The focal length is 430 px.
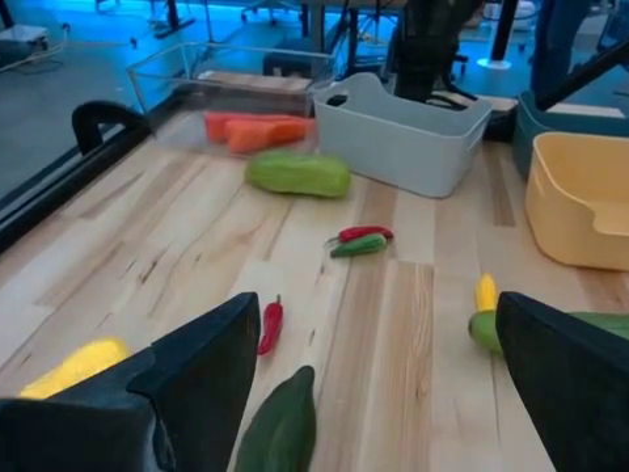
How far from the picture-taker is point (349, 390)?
0.969 ft

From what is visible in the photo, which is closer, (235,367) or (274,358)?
(235,367)

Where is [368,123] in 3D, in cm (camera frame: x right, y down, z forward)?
(6.1, -12.4, 47.0)

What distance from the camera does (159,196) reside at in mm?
494

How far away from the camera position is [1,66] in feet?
11.267

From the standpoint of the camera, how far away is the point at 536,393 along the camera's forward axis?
8.6 cm

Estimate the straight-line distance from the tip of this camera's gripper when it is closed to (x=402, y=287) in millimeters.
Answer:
275

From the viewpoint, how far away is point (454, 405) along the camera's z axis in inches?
11.19

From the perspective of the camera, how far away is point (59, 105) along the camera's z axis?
9.524 feet

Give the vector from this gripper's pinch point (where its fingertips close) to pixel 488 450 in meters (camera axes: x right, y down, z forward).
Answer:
(0.093, 0.115, 0.151)

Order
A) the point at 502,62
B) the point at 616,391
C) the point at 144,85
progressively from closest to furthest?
the point at 616,391, the point at 144,85, the point at 502,62

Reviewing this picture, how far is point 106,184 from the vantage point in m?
0.514

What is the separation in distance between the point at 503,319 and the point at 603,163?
1.472ft

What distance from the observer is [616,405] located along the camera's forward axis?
0.208 feet

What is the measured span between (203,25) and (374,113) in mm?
4281

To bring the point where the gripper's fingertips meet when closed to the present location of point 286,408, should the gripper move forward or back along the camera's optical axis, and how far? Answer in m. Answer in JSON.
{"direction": "forward", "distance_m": 0.150}

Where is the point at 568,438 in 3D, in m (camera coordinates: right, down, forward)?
(0.048, 0.038, 0.076)

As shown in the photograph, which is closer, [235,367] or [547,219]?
[235,367]

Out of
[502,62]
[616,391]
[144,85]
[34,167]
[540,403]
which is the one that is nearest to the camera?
[616,391]

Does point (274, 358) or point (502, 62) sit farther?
point (502, 62)

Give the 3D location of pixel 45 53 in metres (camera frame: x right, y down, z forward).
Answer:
(-2.251, -1.532, 3.682)

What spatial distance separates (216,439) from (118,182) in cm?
49.5

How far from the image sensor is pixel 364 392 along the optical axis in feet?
0.965

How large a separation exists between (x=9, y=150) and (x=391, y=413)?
2.801 meters

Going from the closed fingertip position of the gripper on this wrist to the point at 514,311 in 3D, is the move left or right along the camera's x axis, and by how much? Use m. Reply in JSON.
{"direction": "right", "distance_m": 0.030}

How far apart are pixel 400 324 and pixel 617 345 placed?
0.276 meters

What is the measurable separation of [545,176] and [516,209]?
95 mm
